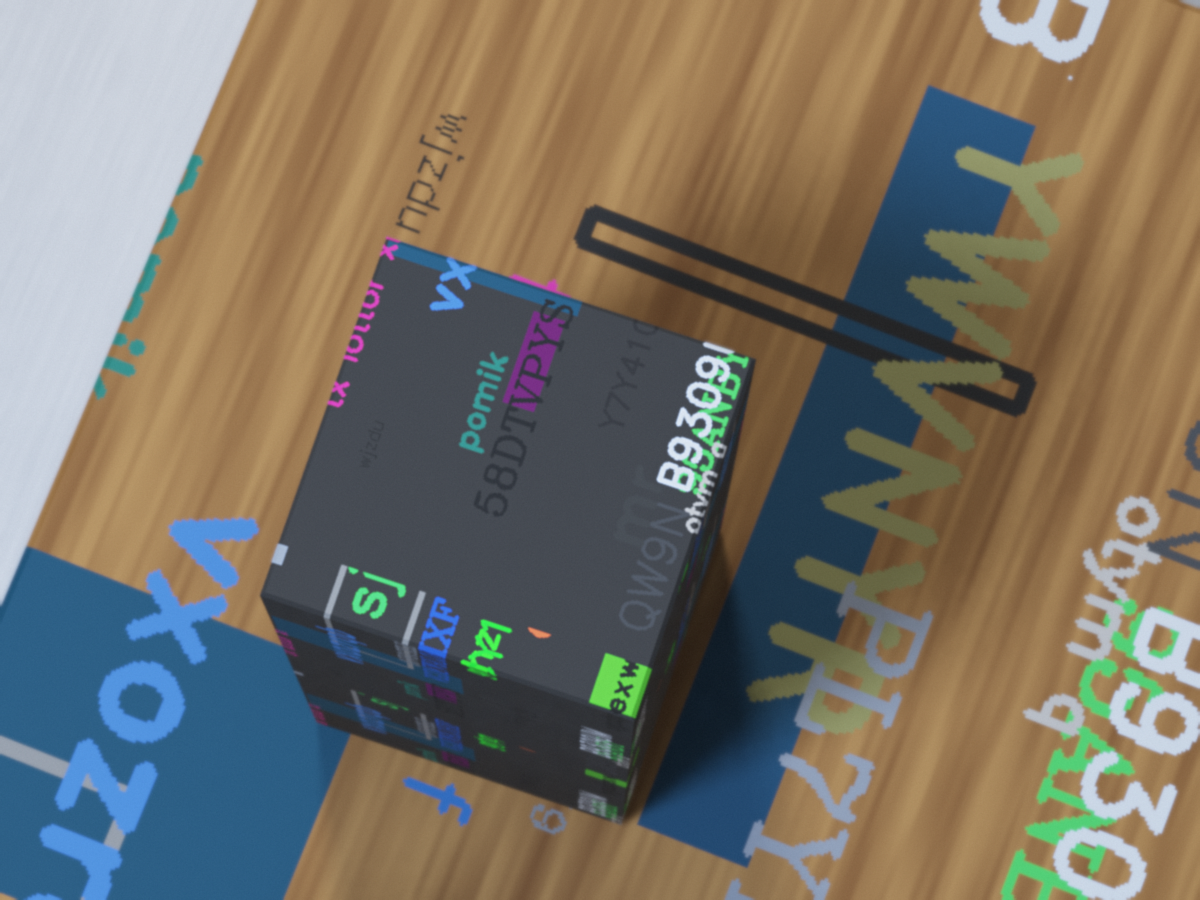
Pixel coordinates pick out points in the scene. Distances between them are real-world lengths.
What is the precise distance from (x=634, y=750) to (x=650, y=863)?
4.55 inches

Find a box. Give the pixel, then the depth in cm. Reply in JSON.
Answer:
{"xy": [506, 528], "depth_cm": 82.5}

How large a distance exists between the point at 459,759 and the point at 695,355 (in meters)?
0.18

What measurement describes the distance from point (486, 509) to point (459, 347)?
30 mm

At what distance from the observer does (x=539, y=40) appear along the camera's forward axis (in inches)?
41.02

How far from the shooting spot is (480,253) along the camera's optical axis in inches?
40.66

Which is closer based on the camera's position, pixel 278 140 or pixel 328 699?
pixel 328 699

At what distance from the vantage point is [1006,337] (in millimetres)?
1030

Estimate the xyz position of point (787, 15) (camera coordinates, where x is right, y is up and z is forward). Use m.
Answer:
(0.043, 0.100, 1.043)

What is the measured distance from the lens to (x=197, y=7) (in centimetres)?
189.6

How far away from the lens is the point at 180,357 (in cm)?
102.8

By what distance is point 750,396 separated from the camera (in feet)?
3.37

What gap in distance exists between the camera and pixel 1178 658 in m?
1.02

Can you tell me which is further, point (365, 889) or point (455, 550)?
point (365, 889)

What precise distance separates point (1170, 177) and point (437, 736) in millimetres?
220

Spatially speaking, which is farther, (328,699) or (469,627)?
(328,699)

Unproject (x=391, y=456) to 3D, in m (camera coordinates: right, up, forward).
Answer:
(-0.038, -0.001, 0.828)

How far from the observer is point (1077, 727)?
1.01 m
